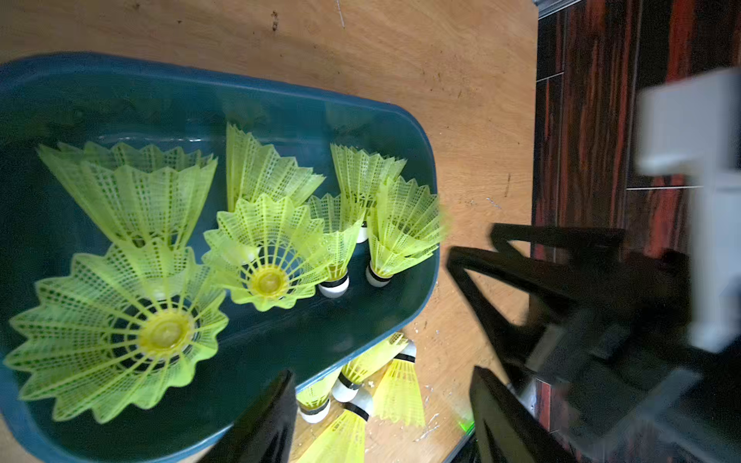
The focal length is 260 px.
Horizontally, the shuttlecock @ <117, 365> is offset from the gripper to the left.
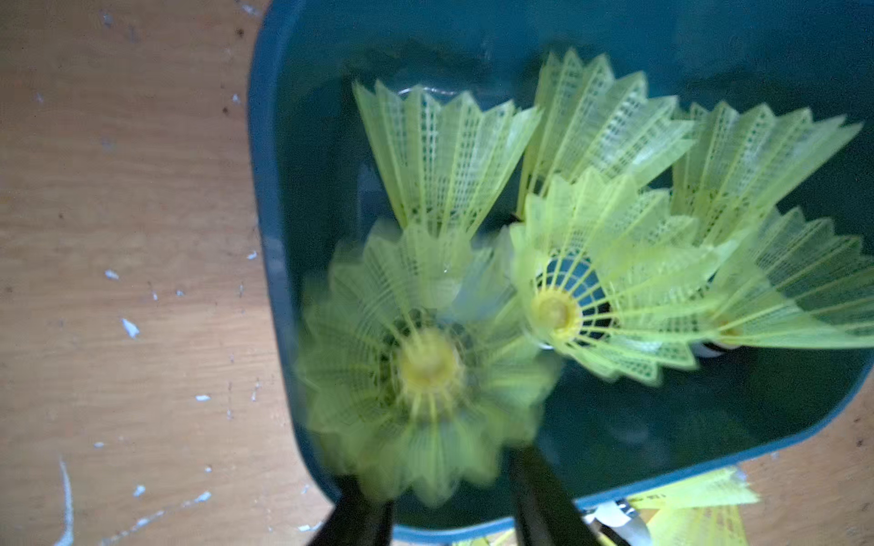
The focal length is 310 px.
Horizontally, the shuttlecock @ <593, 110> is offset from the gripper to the right.
